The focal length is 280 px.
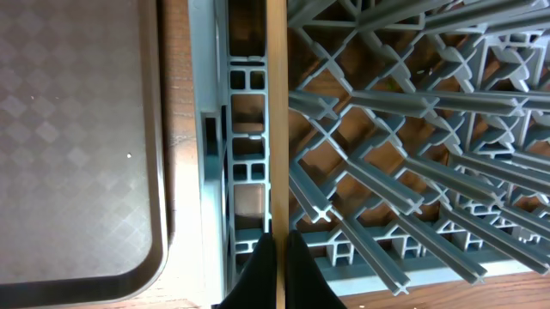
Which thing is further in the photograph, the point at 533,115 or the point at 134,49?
the point at 533,115

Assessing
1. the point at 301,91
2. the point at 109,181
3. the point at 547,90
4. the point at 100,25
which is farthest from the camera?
the point at 547,90

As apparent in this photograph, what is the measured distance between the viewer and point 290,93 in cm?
16.7

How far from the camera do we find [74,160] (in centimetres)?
20.1

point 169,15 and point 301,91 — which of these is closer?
point 301,91

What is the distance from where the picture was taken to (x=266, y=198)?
0.738ft

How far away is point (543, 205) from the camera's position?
273 mm

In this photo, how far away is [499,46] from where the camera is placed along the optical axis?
0.220 meters

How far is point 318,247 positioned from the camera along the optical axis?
251mm

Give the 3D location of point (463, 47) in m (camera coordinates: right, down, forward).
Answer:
(0.149, -0.083, 0.216)

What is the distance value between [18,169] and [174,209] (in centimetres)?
11.1

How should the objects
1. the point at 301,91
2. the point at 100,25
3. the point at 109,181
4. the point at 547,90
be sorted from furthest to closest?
the point at 547,90, the point at 109,181, the point at 100,25, the point at 301,91

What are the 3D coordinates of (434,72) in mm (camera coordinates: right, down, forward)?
(131, -65, 223)

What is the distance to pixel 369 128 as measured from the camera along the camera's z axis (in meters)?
0.231

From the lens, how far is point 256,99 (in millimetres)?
207

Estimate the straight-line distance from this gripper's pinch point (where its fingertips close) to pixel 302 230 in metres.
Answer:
0.160

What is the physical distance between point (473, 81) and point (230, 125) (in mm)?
199

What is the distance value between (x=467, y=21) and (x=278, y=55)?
158 mm

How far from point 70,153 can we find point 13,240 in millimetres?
82

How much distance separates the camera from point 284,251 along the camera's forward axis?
0.084m

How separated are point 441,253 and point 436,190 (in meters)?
0.061

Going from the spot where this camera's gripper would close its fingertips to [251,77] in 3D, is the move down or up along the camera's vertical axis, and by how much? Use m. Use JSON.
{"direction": "up", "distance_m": 0.088}

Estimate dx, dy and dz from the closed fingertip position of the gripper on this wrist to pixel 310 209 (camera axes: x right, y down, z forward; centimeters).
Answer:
(2.0, -0.6, 5.0)

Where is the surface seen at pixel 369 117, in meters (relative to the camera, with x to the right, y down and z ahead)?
(0.076, -0.028, 0.218)

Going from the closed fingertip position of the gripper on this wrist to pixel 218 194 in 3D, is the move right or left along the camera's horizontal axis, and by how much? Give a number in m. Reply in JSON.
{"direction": "left", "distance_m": 0.024}

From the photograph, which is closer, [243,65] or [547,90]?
[243,65]

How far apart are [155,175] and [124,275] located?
93 mm
